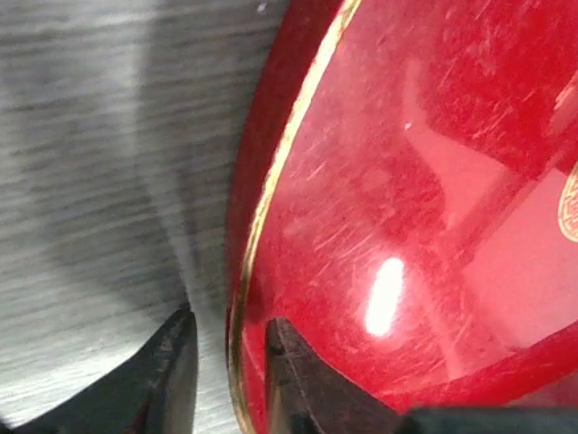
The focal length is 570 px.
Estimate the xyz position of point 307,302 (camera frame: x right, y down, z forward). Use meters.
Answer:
(0.005, 0.024, 0.158)

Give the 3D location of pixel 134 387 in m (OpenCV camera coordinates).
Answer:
(-0.025, 0.027, 0.089)

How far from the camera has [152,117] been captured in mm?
108

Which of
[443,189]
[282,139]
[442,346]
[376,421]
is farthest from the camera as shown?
[442,346]

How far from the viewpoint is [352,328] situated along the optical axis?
6.94 inches

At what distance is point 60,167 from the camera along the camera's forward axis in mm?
105

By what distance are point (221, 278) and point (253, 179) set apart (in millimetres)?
42

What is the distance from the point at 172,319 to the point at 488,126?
0.09m

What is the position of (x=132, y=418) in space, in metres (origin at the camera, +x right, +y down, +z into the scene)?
(-0.021, 0.028, 0.075)

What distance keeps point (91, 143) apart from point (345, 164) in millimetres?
57

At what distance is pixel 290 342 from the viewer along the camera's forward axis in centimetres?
11.7

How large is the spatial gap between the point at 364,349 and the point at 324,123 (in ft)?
0.30

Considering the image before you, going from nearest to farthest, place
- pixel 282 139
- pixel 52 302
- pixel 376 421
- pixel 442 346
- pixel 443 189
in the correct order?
pixel 376 421 → pixel 282 139 → pixel 52 302 → pixel 443 189 → pixel 442 346

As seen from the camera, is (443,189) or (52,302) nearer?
(52,302)

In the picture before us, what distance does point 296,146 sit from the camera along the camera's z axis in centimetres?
12.2

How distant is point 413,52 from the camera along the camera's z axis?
0.397 ft

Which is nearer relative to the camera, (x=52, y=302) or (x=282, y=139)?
(x=282, y=139)

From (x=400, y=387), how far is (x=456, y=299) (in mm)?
45

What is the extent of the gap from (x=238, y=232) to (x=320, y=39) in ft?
0.13

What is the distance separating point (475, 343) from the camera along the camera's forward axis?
0.723 feet

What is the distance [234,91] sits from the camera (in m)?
0.11

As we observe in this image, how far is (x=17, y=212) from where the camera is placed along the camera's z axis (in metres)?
0.11

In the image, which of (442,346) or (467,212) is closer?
(467,212)
